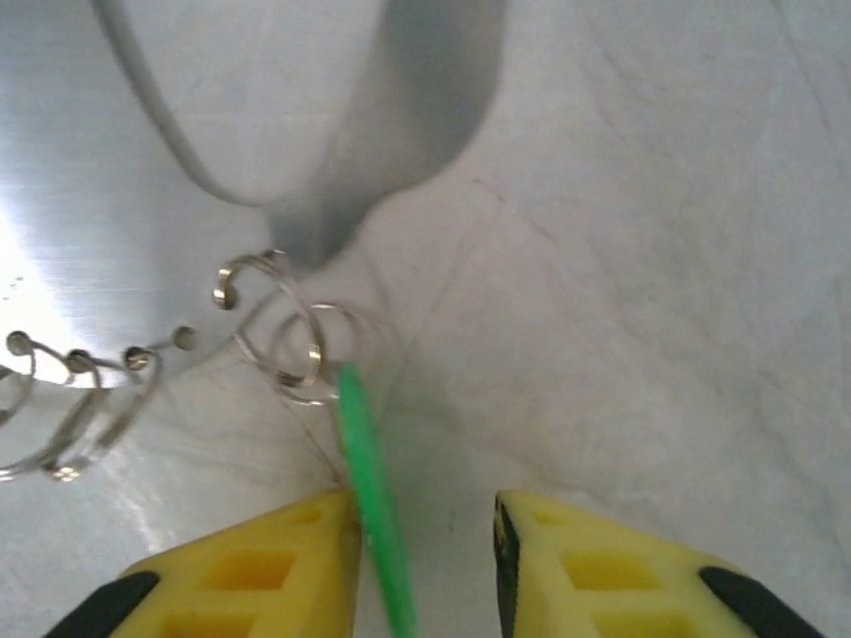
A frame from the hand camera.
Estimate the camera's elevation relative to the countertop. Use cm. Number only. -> 9.2
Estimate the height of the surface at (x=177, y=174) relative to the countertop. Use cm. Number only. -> 0.0
